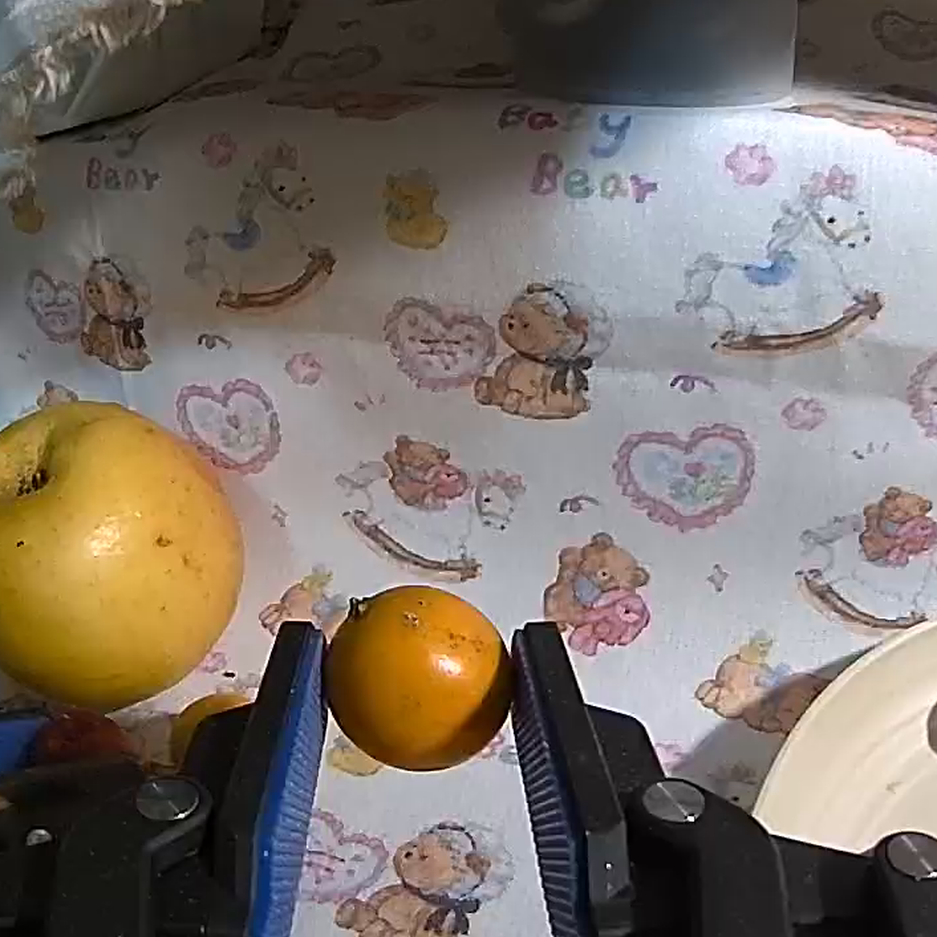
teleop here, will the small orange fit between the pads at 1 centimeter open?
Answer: no
